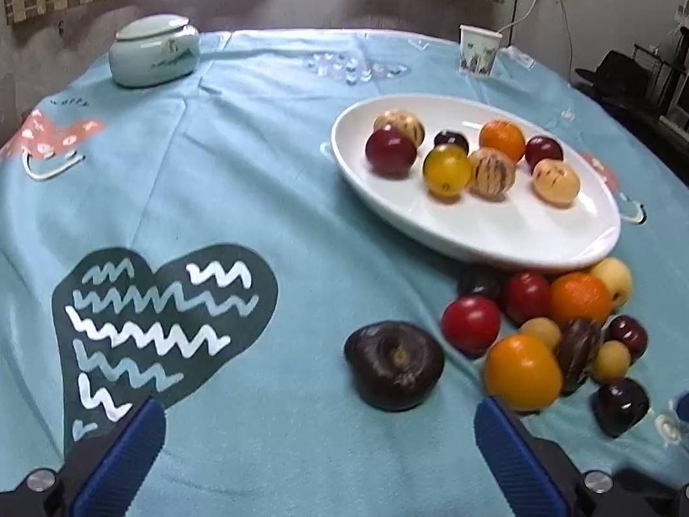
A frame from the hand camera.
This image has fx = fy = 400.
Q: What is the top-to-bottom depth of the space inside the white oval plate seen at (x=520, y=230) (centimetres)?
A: 2.9
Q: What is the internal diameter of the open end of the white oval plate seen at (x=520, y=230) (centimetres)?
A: 24.7
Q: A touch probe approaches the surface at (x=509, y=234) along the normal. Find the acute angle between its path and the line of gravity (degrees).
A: 0
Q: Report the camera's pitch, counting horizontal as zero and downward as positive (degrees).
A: 43
